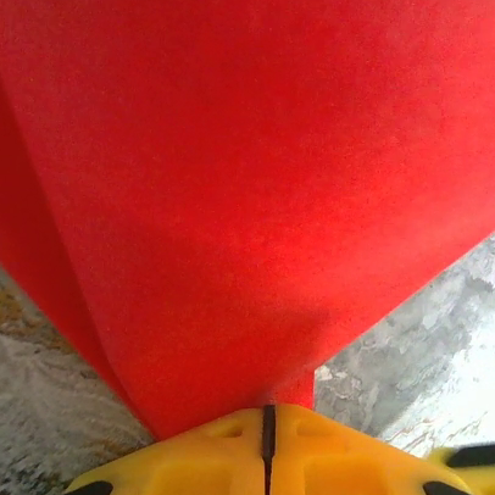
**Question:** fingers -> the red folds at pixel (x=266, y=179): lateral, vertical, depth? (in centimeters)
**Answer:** left 0.0 / up 5.2 / back 0.3

